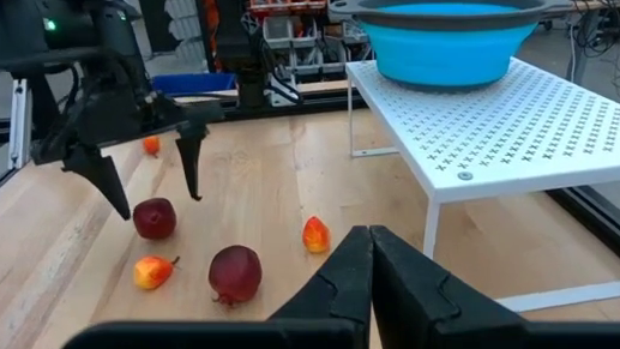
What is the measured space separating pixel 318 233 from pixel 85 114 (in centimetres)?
23.6

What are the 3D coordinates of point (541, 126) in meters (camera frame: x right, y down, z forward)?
(0.194, -0.040, 0.314)

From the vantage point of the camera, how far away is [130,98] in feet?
1.14

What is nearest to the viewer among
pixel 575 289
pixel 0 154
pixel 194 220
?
pixel 575 289

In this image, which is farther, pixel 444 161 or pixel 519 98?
pixel 519 98

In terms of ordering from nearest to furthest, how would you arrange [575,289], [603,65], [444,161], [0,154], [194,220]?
[444,161], [575,289], [194,220], [0,154], [603,65]

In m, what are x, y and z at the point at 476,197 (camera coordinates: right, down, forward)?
(0.111, 0.015, 0.251)

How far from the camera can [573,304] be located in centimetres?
32.0

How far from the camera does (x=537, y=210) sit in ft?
1.43

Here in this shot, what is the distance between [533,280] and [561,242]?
0.235 ft

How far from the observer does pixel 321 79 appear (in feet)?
7.64

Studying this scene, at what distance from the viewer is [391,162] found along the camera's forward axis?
559 mm

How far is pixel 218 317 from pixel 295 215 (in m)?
0.16

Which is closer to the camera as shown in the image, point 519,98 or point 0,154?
point 519,98

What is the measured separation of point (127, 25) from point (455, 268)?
0.40m

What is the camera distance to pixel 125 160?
0.62 metres

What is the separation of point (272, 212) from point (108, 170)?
0.18 metres

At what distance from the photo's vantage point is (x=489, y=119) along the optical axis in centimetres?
33.3

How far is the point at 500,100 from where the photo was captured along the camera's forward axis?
1.214ft

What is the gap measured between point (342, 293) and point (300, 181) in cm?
46.5

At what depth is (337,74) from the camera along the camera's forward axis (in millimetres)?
2337

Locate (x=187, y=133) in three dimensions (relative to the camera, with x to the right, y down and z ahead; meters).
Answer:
(-0.122, -0.041, 0.394)

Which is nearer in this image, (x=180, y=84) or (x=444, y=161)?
(x=444, y=161)
